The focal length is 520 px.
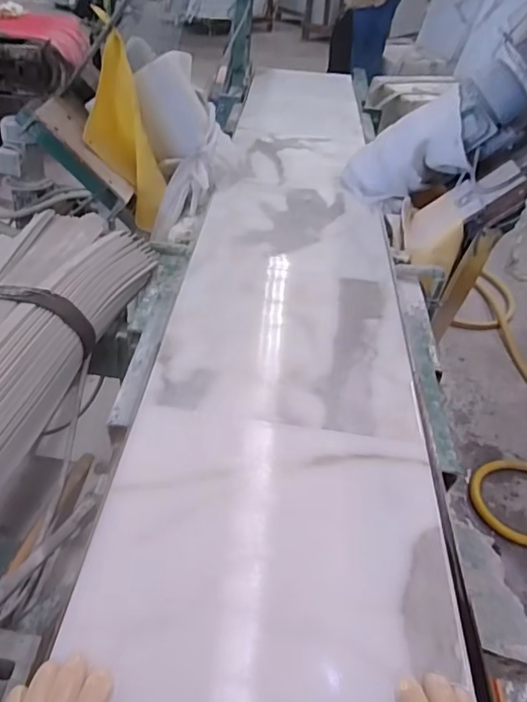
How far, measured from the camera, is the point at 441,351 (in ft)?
7.284

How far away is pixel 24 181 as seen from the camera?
2014 millimetres

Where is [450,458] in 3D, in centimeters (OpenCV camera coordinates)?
(27.8, 16.4, 80.6)

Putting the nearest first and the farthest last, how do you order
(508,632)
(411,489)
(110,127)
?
(411,489), (508,632), (110,127)

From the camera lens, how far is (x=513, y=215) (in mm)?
1274

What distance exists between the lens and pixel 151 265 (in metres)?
1.212

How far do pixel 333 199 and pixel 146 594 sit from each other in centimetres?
115.7

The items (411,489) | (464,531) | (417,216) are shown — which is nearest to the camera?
(411,489)

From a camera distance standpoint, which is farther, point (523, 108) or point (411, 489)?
point (523, 108)

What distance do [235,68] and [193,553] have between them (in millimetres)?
2221

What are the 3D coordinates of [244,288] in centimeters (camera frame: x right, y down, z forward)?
(-4.4, -13.3, 110.6)

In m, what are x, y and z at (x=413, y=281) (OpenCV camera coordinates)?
(0.362, -0.168, 1.311)

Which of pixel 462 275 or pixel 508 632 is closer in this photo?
pixel 508 632

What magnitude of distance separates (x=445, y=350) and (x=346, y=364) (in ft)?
4.733

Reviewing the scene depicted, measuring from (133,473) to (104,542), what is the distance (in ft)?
0.336

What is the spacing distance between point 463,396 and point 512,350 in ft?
1.361

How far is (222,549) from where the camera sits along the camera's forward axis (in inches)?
26.59

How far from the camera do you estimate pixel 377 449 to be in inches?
31.60

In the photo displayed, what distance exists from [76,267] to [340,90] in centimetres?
164.3

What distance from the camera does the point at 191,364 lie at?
0.904 meters

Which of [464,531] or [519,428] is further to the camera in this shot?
[519,428]

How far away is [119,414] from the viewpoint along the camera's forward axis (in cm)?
80.4

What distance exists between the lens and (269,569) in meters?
0.675
